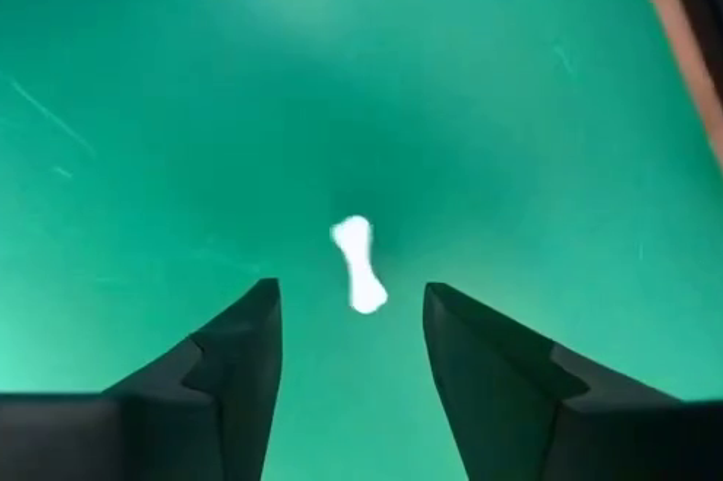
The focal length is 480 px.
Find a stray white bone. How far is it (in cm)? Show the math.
Position in the image: (357, 264)
Edges: (348, 218), (373, 312)
Size in the image = sqrt((373 - 348)^2 + (312 - 218)^2) = 97 px
Physical size: about 2.7 cm
Depth = focal length * physical size / size in the image = 480 * 2.7 / 97 = 13.4 cm
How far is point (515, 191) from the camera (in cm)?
12.0
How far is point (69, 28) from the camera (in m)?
0.108
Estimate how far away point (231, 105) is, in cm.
11.4
